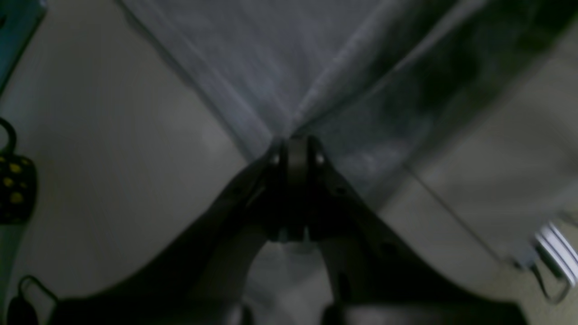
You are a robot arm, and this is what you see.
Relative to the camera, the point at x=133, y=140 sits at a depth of 24.2 cm.
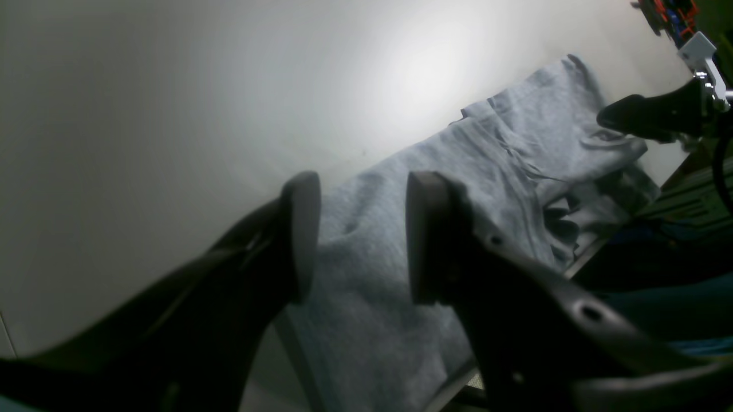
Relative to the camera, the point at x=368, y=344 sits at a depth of 20.1 cm.
